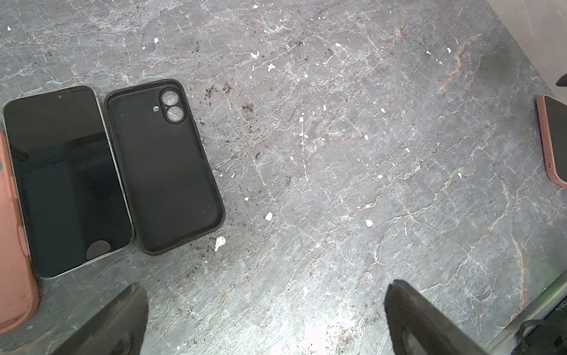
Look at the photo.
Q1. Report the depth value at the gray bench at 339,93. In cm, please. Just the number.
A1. 33.1

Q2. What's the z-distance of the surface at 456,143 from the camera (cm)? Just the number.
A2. 37.1

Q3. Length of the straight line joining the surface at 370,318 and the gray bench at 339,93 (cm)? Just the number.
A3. 23.4

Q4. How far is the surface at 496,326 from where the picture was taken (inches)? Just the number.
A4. 12.2

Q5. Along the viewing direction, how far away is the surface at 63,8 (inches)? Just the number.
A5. 9.7

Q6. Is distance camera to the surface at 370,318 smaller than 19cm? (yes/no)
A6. no

